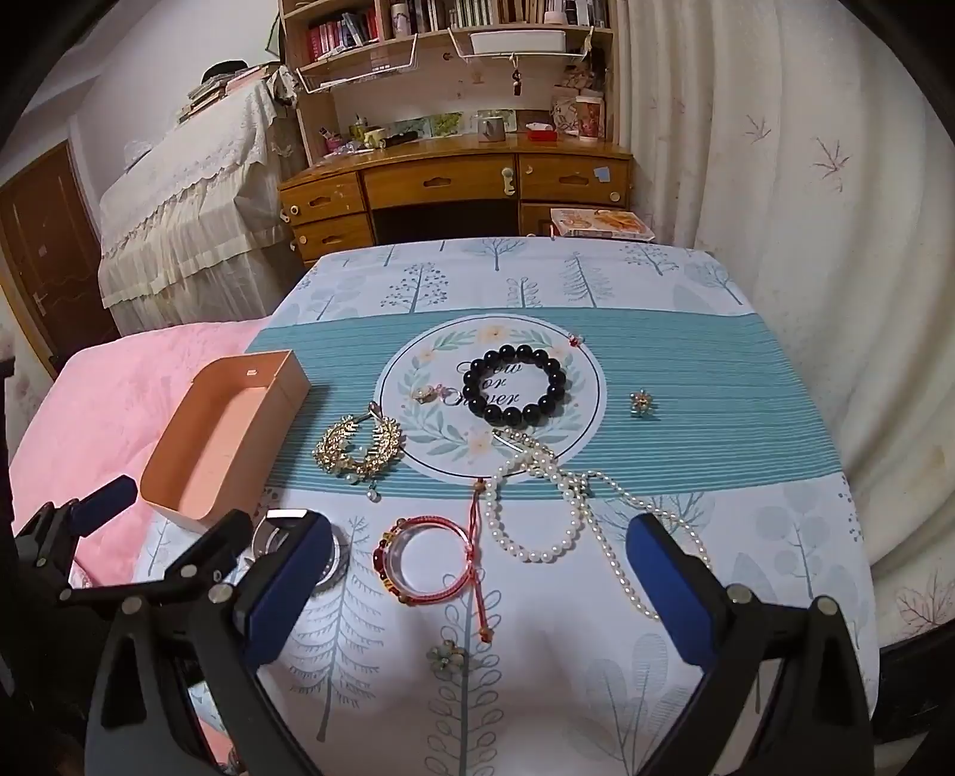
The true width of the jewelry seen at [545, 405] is 8.7 cm.
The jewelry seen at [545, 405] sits 28.8 cm from the camera.
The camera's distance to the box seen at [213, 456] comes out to 29.4 cm.
